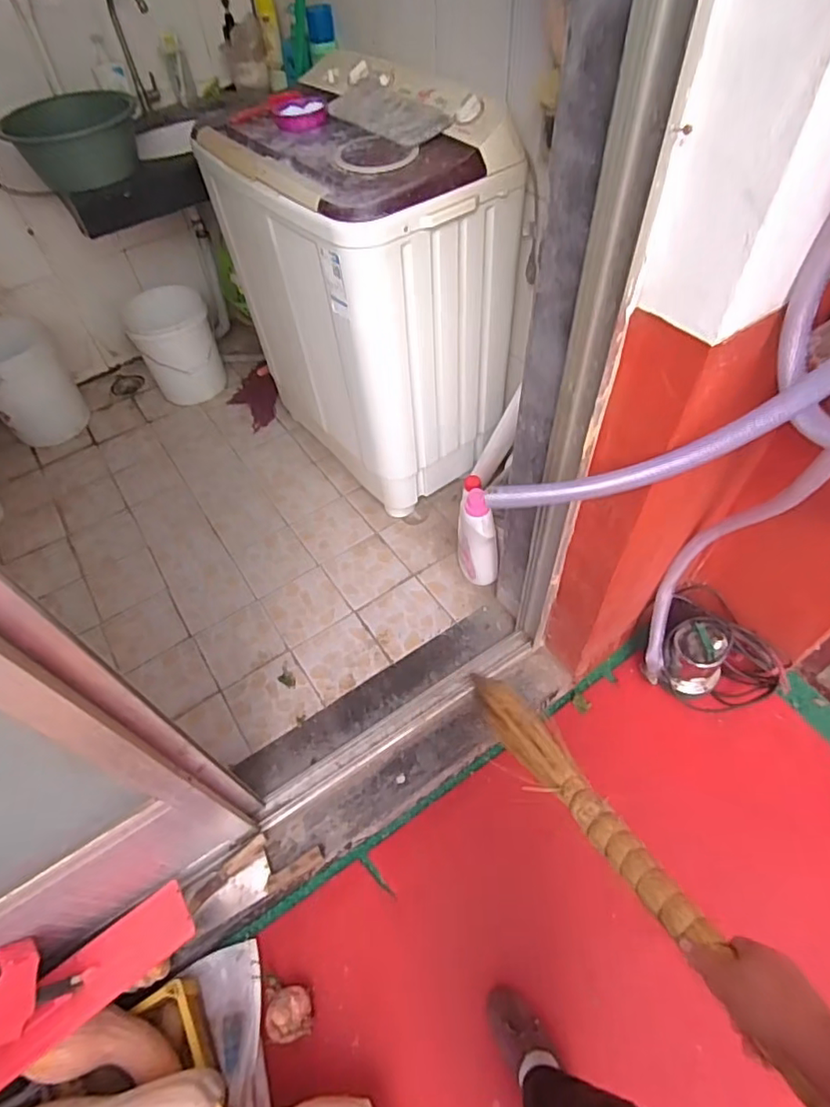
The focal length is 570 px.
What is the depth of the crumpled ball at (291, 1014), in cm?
108.3
